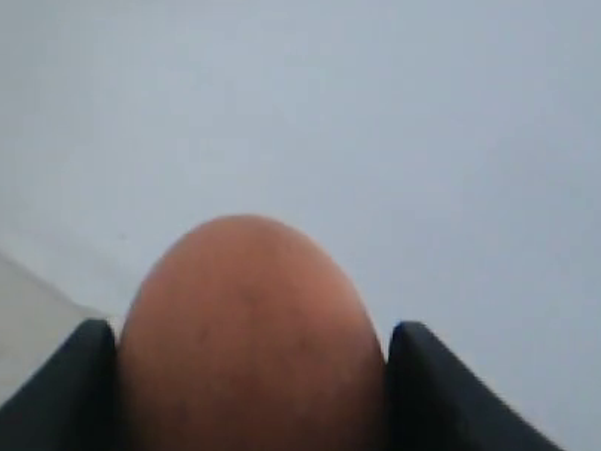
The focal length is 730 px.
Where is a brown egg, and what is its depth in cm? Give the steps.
Position in the image: (252, 384)
Opposite edges: (119, 391), (384, 391)
Span in pixels = 384 - 119 = 265 px
Physical span ~ 3.8 cm
Distance = focal length * physical span / span in pixels = 730 * 3.8 / 265 = 10.5 cm
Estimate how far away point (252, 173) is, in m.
0.399
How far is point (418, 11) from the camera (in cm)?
34.1
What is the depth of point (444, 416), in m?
0.092
